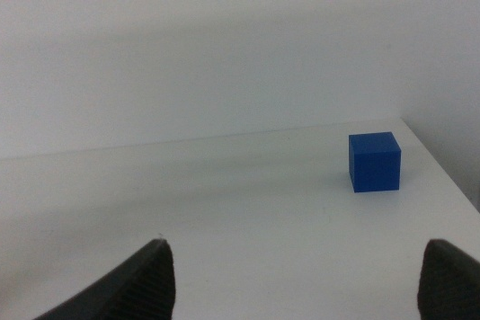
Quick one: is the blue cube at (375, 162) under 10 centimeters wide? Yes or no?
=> yes
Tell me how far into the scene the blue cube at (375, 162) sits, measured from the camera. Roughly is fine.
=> 44 centimeters
